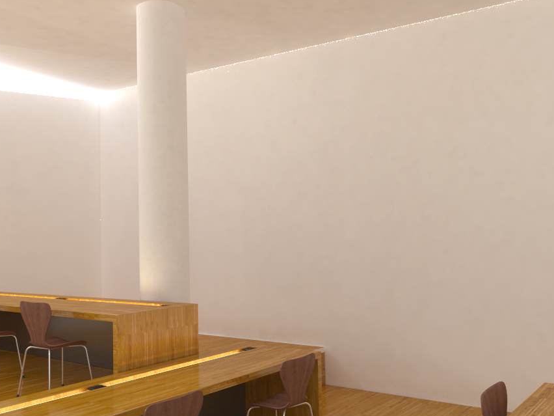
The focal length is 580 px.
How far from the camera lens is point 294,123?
6.15m

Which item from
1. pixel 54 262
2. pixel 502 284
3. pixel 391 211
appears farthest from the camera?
pixel 54 262

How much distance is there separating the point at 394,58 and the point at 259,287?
2783 mm

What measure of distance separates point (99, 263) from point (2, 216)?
4.95ft

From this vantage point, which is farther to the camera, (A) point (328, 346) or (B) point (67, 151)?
(B) point (67, 151)

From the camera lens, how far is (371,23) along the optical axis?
5.41m

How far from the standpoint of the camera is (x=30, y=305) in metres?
4.07

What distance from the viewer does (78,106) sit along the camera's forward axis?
313 inches

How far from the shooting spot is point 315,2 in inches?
197

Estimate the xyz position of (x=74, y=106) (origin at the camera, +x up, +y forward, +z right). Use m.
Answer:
(1.38, 7.89, -2.76)

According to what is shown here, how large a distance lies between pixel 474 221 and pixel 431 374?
1.43m

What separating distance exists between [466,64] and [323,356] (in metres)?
3.09

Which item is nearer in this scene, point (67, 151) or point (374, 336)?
point (374, 336)

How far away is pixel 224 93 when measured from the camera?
6.78m

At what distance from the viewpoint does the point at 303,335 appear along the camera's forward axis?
19.7 feet

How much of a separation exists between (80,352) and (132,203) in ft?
9.15

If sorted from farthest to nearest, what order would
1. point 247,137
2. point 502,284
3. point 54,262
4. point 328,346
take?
point 54,262 → point 247,137 → point 328,346 → point 502,284

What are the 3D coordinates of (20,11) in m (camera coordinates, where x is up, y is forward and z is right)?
(1.78, 5.28, -2.33)

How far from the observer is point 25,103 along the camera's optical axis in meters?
7.33

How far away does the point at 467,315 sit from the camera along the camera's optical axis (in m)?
4.97

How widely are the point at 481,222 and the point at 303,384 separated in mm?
2205

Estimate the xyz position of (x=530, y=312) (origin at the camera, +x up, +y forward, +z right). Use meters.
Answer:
(-0.85, 4.66, 2.06)
